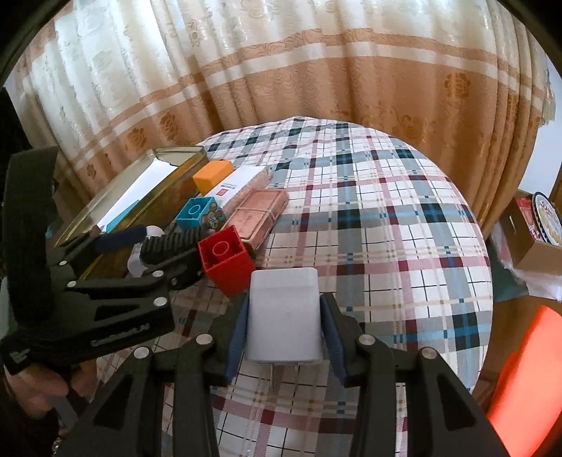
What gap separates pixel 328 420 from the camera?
3.43 inches

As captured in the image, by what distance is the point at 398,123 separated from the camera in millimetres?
434

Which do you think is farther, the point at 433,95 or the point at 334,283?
the point at 433,95

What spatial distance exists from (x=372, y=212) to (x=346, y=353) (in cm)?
14.4

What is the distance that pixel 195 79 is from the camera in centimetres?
38.1

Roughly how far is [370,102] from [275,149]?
249 mm

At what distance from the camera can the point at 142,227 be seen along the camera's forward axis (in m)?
0.183

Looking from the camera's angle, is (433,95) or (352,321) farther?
(433,95)

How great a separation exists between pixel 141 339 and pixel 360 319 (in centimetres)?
12.8

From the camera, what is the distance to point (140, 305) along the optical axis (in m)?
0.087

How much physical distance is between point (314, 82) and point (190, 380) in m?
0.456

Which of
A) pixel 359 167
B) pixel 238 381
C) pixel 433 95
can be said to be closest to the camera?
pixel 238 381

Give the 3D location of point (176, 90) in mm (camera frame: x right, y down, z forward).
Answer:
(-307, -434, 449)

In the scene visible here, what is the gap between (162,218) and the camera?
24.4cm

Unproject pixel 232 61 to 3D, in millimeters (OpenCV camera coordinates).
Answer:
(-110, -389, 335)

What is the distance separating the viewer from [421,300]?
118 mm

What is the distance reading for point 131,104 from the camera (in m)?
0.461

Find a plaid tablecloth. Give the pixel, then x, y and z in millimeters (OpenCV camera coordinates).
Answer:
(386, 218), at (91, -21, 173)

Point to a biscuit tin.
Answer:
(546,218)
